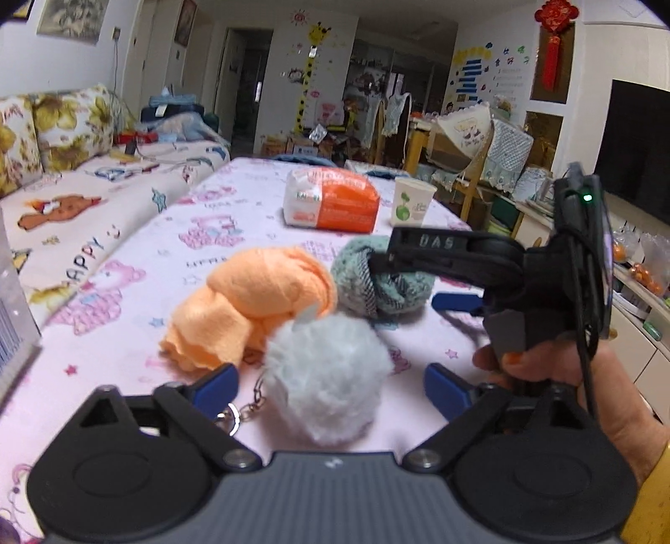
Compute the depth of point column 415, row 518 in camera coordinates. Use millimetres. Format: JSON
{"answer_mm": 43}

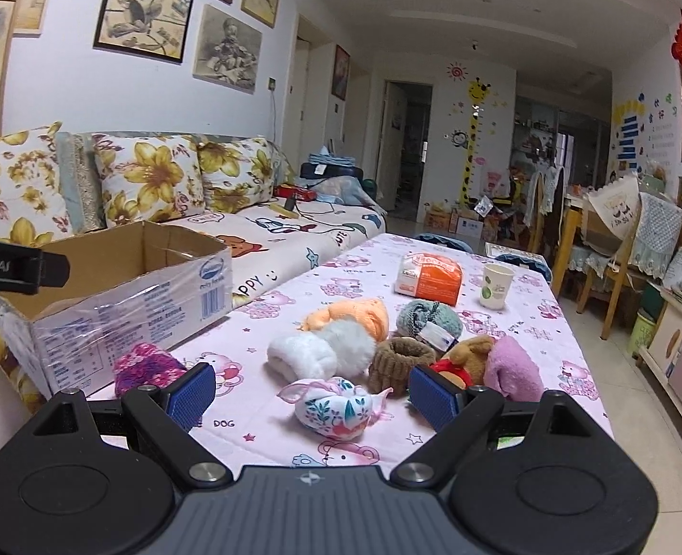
Compute the depth of point column 322, row 55 in camera coordinates. Use millimetres. Format: JSON
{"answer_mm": 2788}

